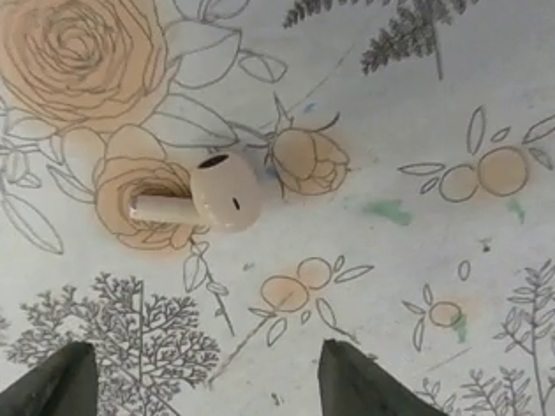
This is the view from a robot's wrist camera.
What's the depth to the point at (20, 164)? Answer: Approximately 0.178m
Depth check: is the point at (355, 193) in front of the point at (333, 395) from the camera's point of view? (yes/no) Answer: No
Give the 3D distance separating the point at (450, 219) and the point at (20, 164). Answer: Approximately 0.103m
Estimate the real-world distance between the point at (333, 395) and the point at (518, 133). Answer: Approximately 0.078m
Is the point at (392, 254) more than 0.1m from where the picture was taken? (yes/no) Answer: Yes
